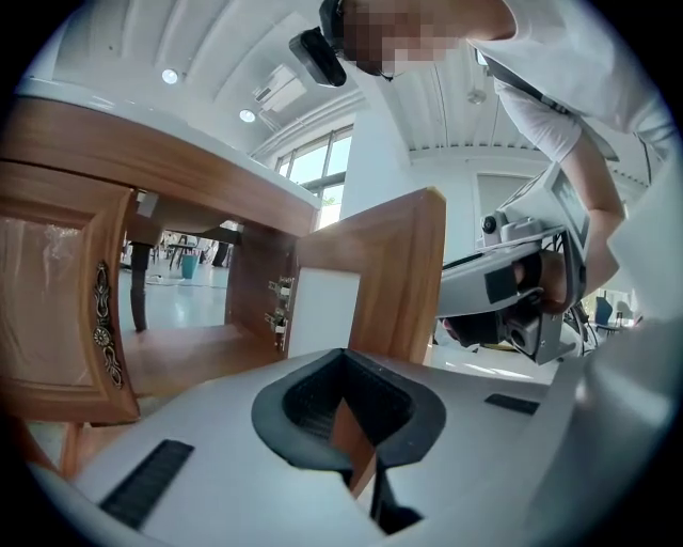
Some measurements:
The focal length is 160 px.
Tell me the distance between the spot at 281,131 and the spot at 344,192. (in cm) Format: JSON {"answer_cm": 441.6}
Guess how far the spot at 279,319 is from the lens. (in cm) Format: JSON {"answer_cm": 31.7}
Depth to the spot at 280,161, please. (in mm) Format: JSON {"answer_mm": 5993}
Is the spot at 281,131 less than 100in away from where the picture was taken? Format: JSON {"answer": false}
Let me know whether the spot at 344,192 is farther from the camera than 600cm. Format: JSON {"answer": false}
